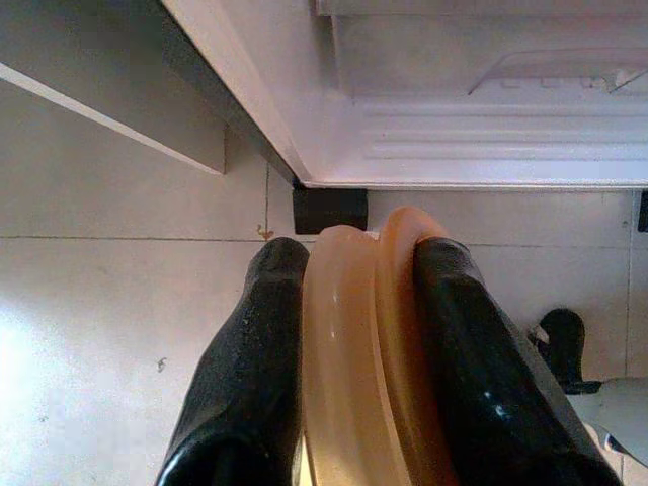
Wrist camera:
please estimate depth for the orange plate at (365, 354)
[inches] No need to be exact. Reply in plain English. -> The orange plate at (365, 354) has a depth from the camera of 3 in.
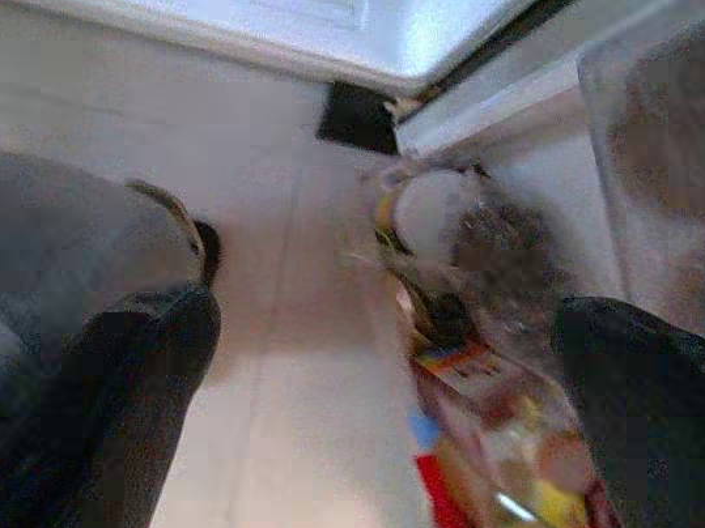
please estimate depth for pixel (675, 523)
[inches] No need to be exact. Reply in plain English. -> Pixel (675, 523) has a depth from the camera of 3 in.
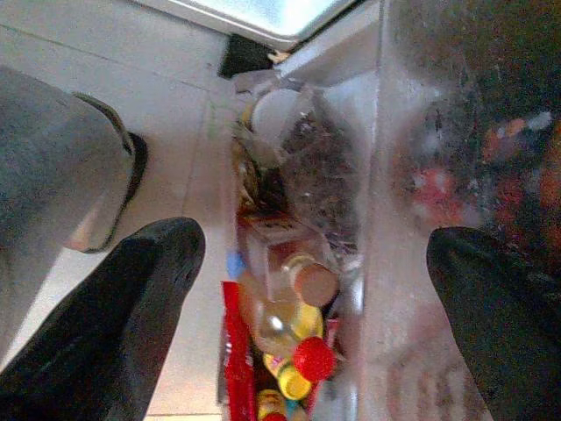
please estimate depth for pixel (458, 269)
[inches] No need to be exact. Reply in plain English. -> Pixel (458, 269) has a depth from the camera of 3 in.
